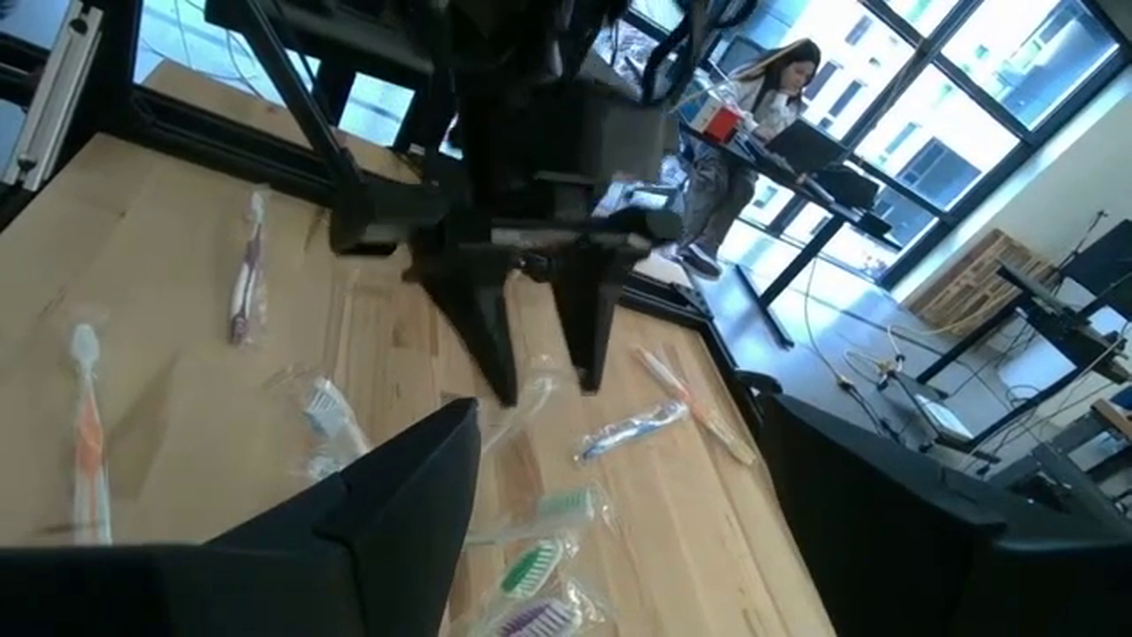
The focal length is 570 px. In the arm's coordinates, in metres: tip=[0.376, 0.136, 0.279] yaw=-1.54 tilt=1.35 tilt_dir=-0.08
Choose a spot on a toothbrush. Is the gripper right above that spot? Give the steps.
Toothbrush: at (92, 487)
Spot straight below the gripper: below the image
Offset right in the image ≈ -0.168 m
Offset up in the image ≈ 0.123 m
Image right, in the arm's axes = (cos(yaw), sin(yaw)) = (cos(-1.54), sin(-1.54)) = (0.031, -1.000)
Image up, in the arm's axes = (-sin(yaw), cos(yaw)) = (1.000, 0.031)
Move = offset right × image right + offset up × image up = -0.168 × (0.031, -1.000) + 0.123 × (1.000, 0.031) = (0.118, 0.172) m
Target = tip + move = (0.376, 0.136) + (0.118, 0.172) = (0.494, 0.308) m
Distance to move = √(0.118² + 0.172²) = 0.209 m
Lined up (within 0.02 m)? 0.209 ≥ 0.02, so no
